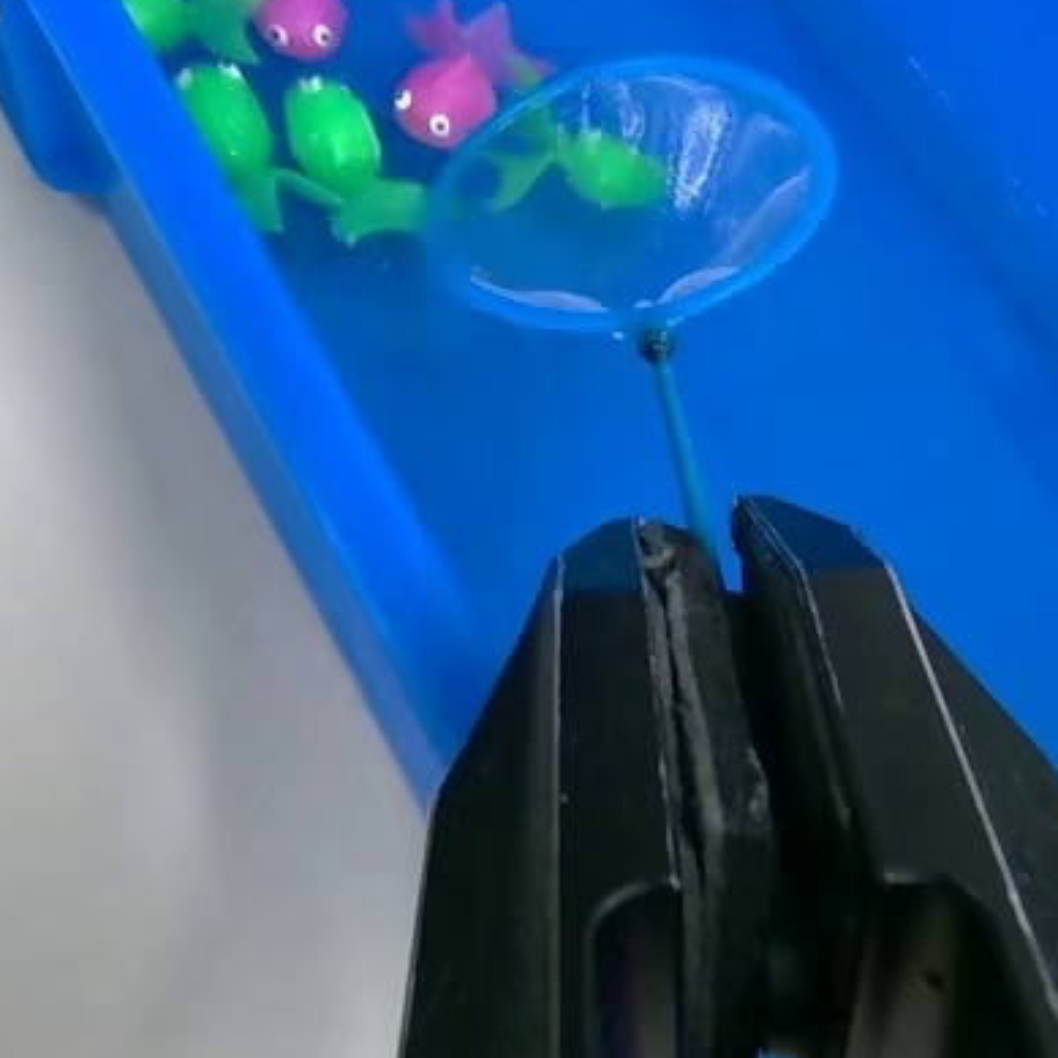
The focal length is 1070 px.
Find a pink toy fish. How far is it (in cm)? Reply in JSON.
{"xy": [303, 17], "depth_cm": 21.1}
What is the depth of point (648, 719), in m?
0.063
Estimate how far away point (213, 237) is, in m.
0.124
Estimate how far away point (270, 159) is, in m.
0.201
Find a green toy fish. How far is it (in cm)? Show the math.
Position in the image: (333, 134)
Opposite edges: (285, 107), (410, 232)
Apparent span = sqrt((410 - 285)**2 + (232 - 107)**2) = 177 px
Real span ~ 3.3 cm
Distance = focal length * real span / apparent span = 1070 * 3.3 / 177 = 19.9 cm
